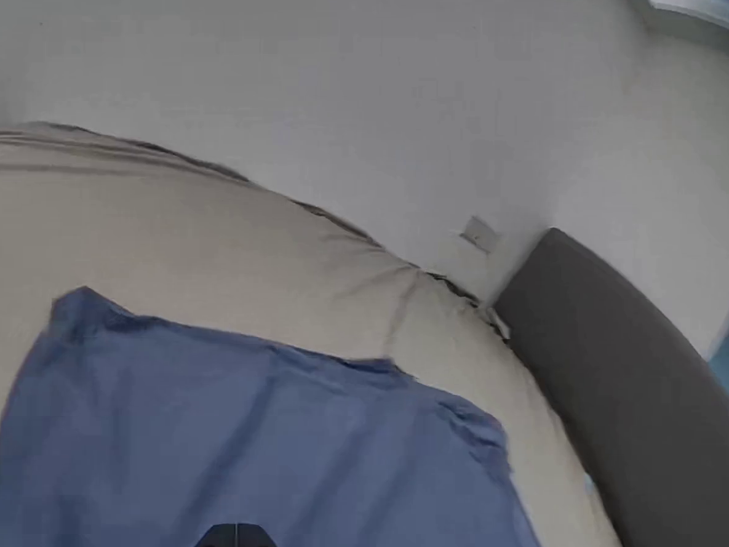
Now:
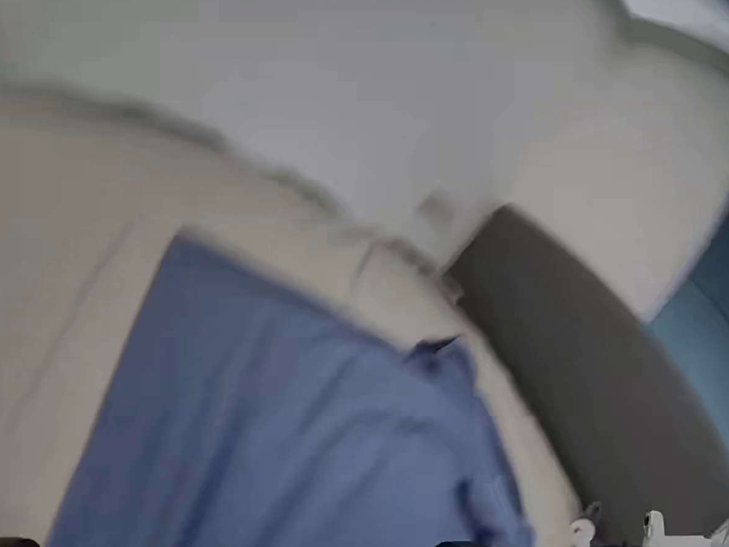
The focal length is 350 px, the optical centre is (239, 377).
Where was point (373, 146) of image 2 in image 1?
[407, 170]
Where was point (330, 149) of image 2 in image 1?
[361, 176]
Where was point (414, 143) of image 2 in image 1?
[452, 165]
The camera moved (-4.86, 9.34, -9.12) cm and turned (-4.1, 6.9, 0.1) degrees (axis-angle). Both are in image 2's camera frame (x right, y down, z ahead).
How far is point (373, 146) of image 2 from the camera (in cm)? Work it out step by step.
Match in image 1: (407, 170)
Lens distortion: too large to triangulate
Depth ≈ 105.5 cm
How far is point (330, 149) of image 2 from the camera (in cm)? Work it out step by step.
Match in image 1: (361, 176)
Lens distortion: too large to triangulate
Depth ≈ 107.2 cm
